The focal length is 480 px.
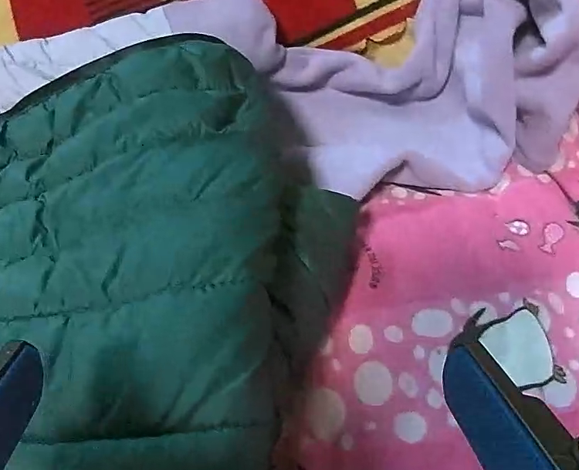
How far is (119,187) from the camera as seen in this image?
207mm

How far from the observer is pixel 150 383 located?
13.1 centimetres

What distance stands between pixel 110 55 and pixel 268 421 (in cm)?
24.7

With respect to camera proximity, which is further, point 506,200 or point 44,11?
point 44,11

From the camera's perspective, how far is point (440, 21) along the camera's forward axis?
30.1cm

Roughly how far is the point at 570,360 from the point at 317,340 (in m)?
0.117

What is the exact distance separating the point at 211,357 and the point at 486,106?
229mm

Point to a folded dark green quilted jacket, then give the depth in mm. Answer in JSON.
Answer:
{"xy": [47, 265], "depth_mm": 179}

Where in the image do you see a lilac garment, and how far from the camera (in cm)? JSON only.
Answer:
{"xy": [433, 95], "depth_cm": 32.8}

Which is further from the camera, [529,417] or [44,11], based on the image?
[44,11]

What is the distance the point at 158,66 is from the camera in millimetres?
249

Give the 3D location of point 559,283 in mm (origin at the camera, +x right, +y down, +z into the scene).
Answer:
(136, 26, 211)

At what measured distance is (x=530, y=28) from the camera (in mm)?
233

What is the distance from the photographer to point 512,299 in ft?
0.702

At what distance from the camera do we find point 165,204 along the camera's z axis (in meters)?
0.193

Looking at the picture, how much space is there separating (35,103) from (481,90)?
0.284m

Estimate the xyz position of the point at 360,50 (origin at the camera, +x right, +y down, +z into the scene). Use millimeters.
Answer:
(56, -140, 344)

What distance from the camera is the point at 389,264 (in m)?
0.245

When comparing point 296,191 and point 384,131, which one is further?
point 384,131
